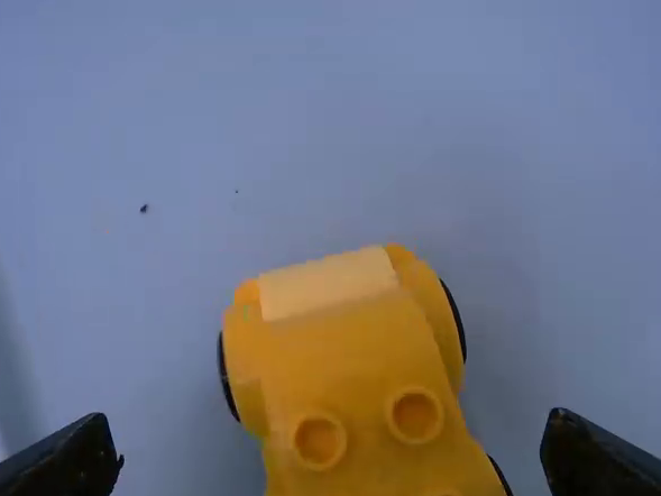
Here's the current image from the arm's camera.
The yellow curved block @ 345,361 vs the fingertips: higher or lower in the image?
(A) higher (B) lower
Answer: (A) higher
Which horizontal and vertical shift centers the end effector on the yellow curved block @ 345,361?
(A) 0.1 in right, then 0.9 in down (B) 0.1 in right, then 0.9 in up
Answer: (B) 0.1 in right, then 0.9 in up
